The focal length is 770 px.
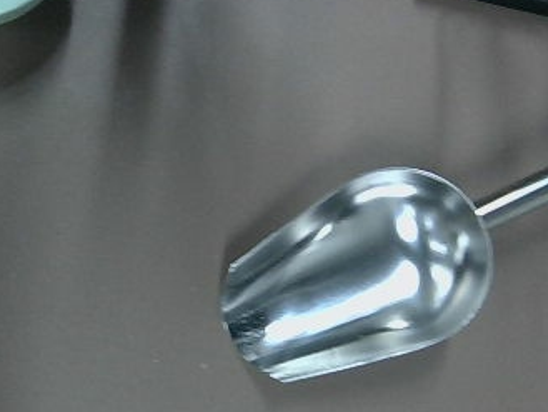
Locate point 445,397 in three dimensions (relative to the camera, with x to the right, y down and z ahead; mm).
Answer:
(99, 111, 455)

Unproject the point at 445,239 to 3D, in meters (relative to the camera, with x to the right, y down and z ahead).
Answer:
(0.094, 0.018, 0.434)

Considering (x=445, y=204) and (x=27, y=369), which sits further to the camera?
(x=445, y=204)

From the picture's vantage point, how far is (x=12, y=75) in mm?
426

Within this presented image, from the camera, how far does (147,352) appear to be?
41.9 centimetres

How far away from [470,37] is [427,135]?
72 mm

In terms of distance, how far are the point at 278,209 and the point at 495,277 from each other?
0.138 meters

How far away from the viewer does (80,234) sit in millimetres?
421

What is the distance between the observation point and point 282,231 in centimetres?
42.5

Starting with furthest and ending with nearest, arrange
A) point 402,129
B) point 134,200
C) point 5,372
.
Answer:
point 402,129, point 134,200, point 5,372

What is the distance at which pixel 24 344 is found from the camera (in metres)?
0.404

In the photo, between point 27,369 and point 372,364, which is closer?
point 27,369

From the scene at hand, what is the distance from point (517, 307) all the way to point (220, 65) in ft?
0.748

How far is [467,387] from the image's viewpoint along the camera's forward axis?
0.459 meters

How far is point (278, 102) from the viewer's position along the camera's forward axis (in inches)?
18.13

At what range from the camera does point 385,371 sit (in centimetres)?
44.9

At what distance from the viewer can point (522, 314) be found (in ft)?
1.556

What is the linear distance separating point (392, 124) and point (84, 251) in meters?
0.199

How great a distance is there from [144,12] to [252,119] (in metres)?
0.090

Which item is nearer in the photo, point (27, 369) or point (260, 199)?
point (27, 369)

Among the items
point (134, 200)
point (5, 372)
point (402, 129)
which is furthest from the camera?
point (402, 129)

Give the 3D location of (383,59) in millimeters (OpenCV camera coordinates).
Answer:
(67, -90, 481)

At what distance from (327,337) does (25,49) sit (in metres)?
0.235
